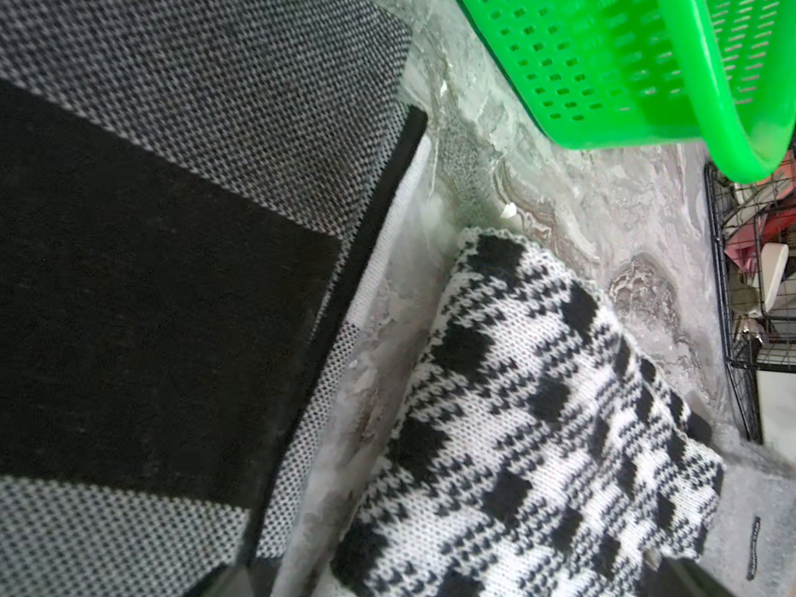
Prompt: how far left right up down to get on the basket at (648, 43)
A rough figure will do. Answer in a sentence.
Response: The offset is 3 inches right and 4 inches up.

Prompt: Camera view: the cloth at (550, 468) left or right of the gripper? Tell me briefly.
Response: Going by the photo, right.

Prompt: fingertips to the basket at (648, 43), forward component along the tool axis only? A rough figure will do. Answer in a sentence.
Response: The basket at (648, 43) is 4 inches ahead.

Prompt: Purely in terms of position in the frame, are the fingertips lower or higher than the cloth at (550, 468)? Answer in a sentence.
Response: In the frame, the fingertips appear lower than the cloth at (550, 468).

